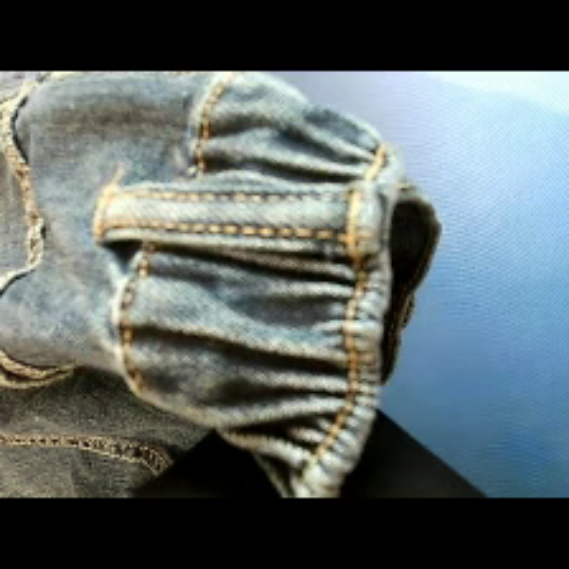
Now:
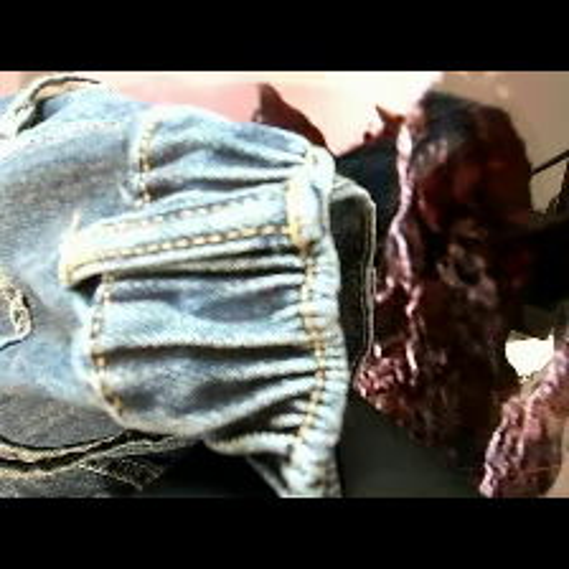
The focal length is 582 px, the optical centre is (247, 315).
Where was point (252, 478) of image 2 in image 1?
on the gripper
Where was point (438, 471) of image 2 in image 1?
on the gripper
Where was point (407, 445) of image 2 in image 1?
on the gripper
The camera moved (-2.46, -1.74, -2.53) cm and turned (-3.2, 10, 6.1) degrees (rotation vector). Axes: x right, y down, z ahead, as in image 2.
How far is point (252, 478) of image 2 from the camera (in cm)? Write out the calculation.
Match in image 1: it moves with the camera, so can't triangulate
Depth by eye ≈ 10.2 cm
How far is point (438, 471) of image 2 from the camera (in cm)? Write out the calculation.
Match in image 1: it moves with the camera, so can't triangulate
Depth by eye ≈ 10.9 cm
